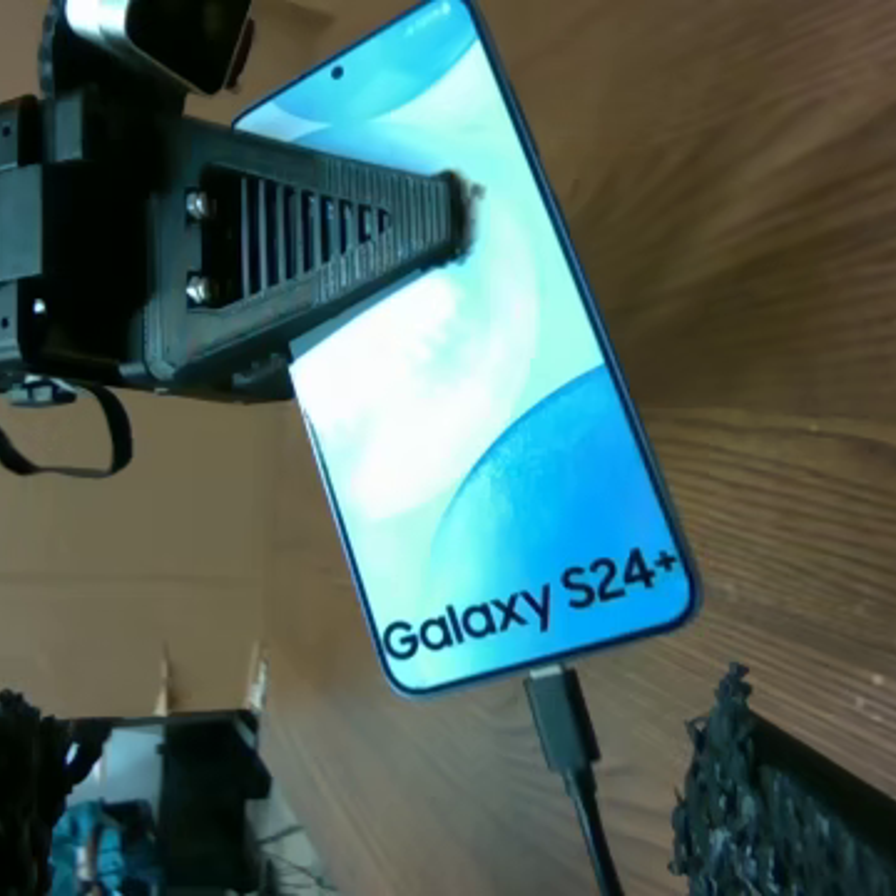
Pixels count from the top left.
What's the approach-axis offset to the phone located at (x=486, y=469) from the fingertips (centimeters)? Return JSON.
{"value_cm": 8.8}
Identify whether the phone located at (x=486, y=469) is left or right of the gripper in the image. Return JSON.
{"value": "right"}
